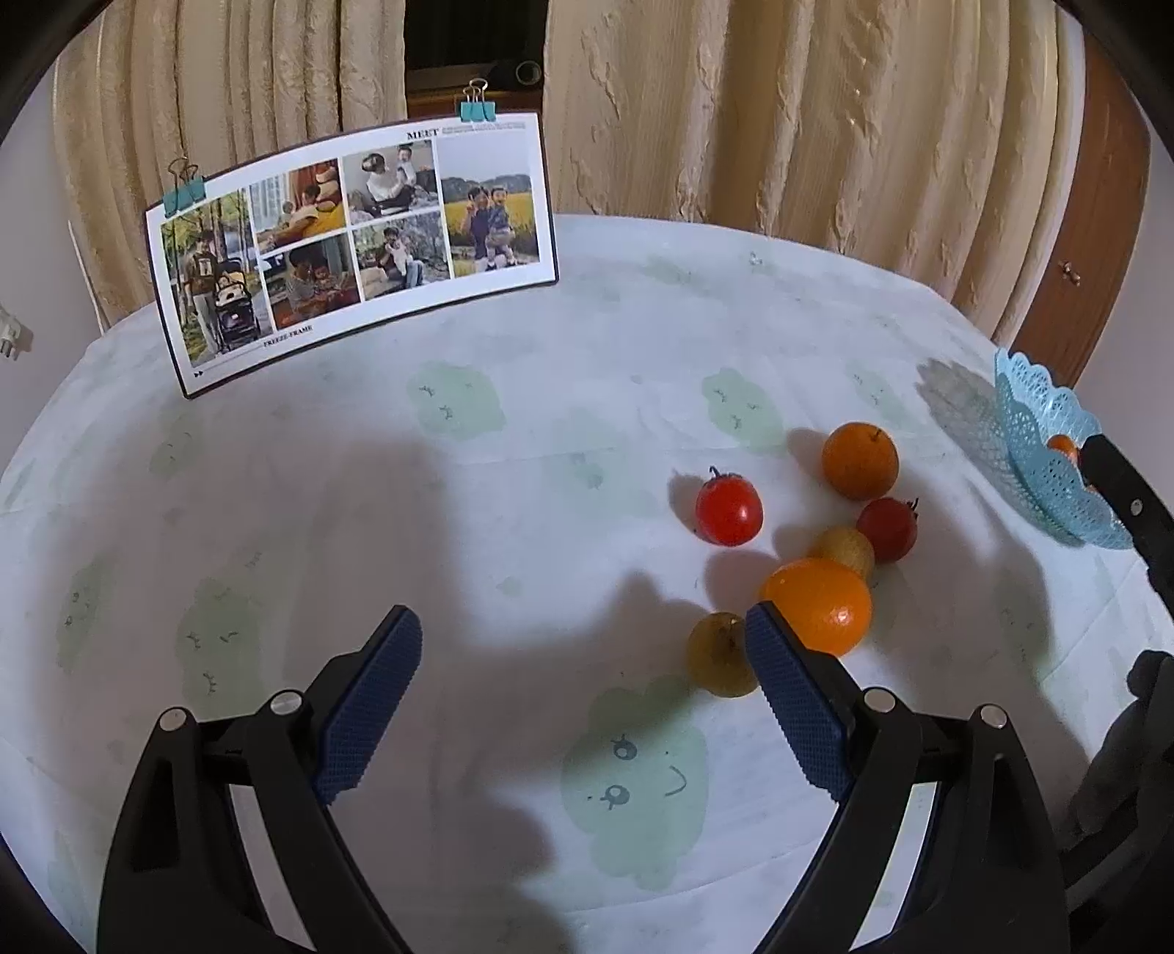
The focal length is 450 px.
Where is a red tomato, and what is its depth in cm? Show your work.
Pixel: (728, 508)
Opposite edges: (717, 545), (740, 476)
Size in pixels = √((740 - 717)² + (545 - 476)²) = 73 px
Real size ≈ 2.8 cm
Distance from the camera = focal length × real size / size in pixels = 450 × 2.8 / 73 = 17.3 cm
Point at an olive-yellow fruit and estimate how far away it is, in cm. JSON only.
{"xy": [717, 655], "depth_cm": 12.4}
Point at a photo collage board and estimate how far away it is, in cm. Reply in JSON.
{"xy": [353, 243], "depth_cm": 23.9}
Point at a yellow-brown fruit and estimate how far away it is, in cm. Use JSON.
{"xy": [842, 551], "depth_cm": 15.0}
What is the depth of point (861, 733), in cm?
6.1
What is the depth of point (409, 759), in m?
0.112
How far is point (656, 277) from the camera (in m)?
0.346
